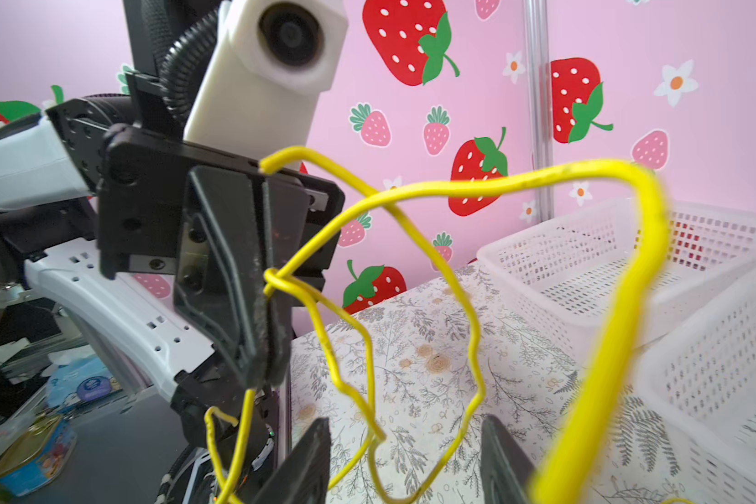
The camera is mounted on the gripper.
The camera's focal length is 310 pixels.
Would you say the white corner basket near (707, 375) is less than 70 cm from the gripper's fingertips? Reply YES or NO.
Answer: YES
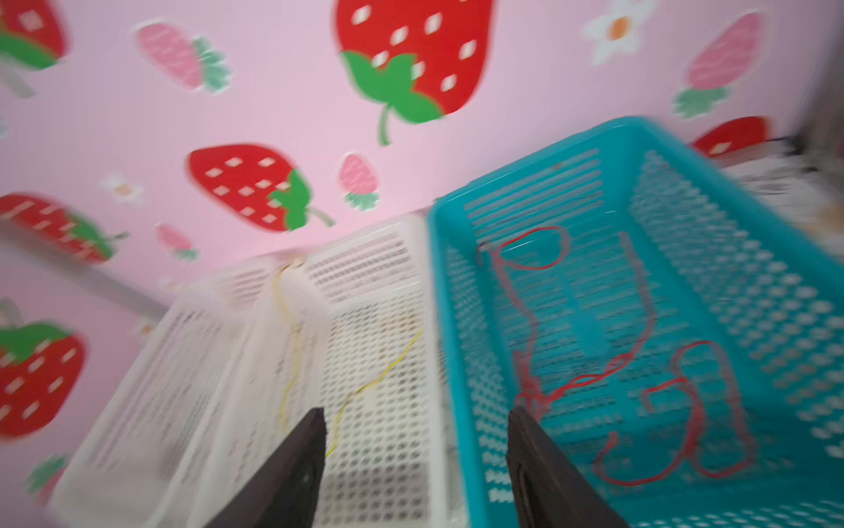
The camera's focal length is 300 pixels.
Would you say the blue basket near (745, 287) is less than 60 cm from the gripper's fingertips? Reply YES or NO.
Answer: YES
